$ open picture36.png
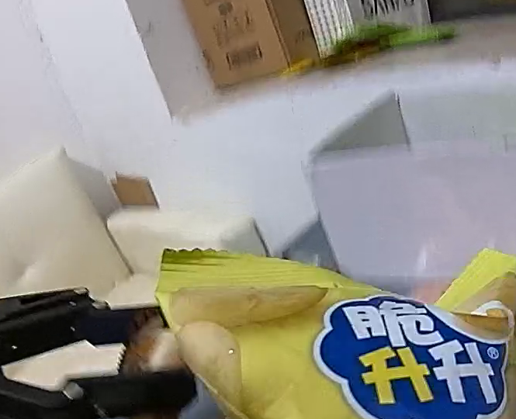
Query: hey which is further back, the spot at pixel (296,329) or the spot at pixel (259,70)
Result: spot at pixel (259,70)
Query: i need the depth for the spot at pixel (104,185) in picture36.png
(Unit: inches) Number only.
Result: 59.8
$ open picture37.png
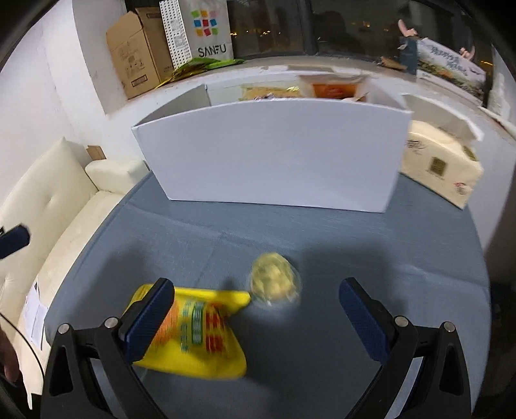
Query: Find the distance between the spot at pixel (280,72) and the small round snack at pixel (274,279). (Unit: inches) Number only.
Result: 14.5
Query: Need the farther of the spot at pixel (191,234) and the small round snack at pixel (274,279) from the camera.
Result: spot at pixel (191,234)
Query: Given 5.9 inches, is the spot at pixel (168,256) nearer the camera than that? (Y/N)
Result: N
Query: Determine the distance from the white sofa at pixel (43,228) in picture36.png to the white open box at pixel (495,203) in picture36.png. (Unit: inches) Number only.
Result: 49.1
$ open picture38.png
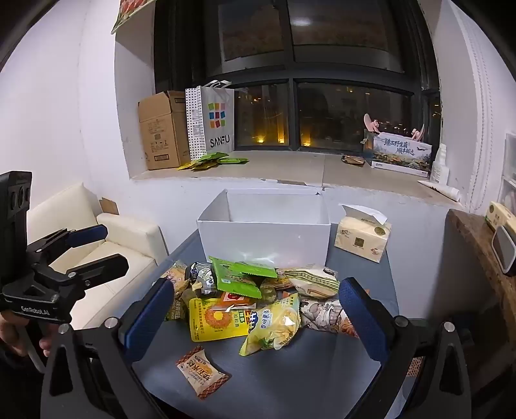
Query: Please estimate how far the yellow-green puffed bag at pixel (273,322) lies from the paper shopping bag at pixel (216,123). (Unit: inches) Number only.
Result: 39.0
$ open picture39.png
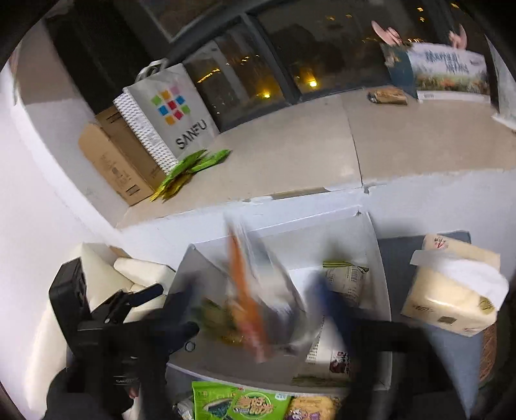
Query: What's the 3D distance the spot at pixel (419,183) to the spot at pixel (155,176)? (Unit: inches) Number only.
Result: 30.3
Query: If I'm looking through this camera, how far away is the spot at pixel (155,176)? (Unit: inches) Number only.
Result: 26.5
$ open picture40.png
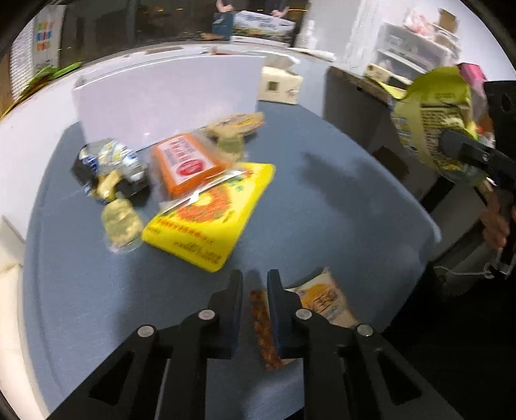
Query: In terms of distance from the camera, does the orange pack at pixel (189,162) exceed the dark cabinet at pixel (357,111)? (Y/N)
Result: N
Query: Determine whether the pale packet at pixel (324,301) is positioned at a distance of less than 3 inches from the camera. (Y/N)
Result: N
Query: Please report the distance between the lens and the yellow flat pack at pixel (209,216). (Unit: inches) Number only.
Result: 6.4
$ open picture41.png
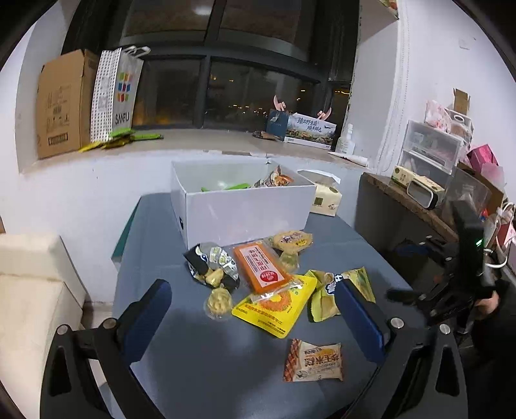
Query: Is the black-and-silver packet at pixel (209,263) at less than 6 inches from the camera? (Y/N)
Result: N
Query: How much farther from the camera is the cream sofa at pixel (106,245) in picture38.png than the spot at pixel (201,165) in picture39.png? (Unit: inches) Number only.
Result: 19.1
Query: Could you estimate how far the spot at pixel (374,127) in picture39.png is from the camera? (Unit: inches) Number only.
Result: 11.9
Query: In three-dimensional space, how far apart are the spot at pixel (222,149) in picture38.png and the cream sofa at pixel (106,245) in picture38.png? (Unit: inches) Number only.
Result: 38.1
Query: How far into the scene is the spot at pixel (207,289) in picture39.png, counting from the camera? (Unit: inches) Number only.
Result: 13.6
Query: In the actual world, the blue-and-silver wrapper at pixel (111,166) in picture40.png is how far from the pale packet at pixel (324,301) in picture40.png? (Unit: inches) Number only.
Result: 8.7
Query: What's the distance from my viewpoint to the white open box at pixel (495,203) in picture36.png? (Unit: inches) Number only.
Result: 11.8
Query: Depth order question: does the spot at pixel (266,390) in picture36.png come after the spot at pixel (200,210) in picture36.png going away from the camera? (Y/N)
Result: N
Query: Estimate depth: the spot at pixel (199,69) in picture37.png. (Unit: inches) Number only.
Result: 18.7
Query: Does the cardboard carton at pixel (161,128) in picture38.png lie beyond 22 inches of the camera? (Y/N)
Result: Y
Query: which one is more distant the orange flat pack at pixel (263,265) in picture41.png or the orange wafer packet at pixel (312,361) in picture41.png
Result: orange flat pack
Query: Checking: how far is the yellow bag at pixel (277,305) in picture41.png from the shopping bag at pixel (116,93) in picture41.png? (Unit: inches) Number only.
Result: 35.3
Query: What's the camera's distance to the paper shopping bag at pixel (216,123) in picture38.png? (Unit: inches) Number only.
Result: 37.4
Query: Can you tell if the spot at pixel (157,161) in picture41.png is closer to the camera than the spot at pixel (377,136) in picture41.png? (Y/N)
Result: Y
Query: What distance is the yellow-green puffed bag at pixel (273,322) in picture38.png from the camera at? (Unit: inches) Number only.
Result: 10.3
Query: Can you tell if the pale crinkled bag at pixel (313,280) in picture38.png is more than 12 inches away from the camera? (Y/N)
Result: N
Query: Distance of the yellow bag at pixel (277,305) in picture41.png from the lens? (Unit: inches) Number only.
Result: 10.1
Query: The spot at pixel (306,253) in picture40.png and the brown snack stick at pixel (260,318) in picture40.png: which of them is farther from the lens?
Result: spot at pixel (306,253) in picture40.png
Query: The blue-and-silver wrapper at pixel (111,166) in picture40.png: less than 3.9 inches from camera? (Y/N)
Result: N
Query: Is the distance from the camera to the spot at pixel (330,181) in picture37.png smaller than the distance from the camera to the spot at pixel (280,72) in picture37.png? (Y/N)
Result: Y
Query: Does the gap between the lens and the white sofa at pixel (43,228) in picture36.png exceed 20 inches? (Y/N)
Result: Y
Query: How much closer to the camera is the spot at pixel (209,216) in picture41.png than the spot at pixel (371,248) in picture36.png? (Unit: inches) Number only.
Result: 2.4
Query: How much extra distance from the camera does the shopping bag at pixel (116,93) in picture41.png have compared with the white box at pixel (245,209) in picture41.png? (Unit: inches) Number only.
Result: 6.3
